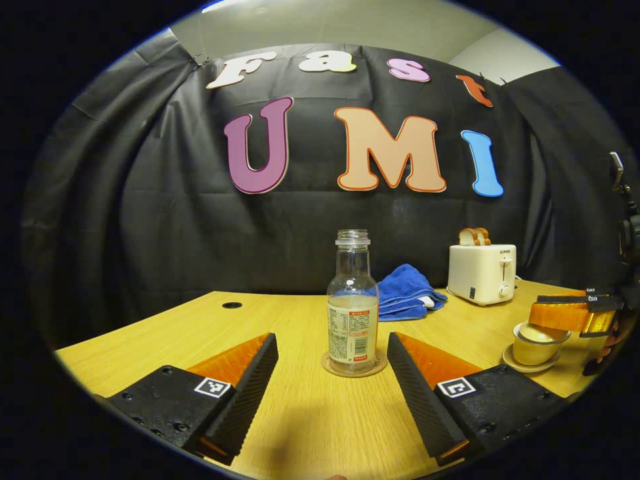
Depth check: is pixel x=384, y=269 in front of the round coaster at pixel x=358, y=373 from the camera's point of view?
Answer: Nope
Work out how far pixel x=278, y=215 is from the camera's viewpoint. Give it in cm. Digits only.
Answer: 60.8
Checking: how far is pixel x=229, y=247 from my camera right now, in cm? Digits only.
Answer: 63.1
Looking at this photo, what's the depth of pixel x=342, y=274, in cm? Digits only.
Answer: 22.9
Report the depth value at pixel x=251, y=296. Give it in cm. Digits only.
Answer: 61.3
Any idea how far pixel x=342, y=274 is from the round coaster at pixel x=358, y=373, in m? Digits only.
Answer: 0.144
